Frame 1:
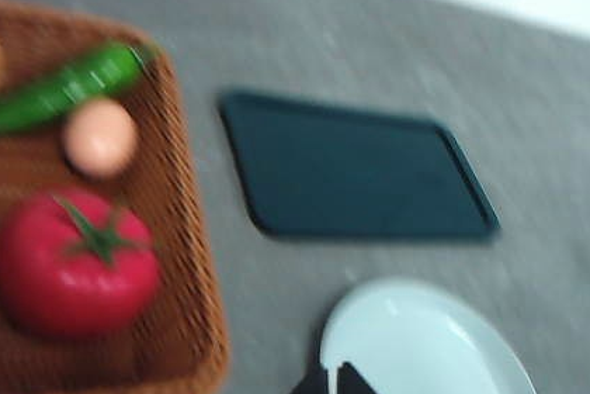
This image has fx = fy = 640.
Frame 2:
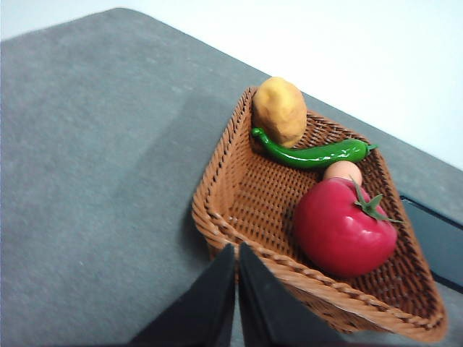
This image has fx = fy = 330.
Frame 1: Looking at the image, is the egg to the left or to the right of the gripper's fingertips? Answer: Left
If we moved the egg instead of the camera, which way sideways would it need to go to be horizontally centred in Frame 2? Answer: Left
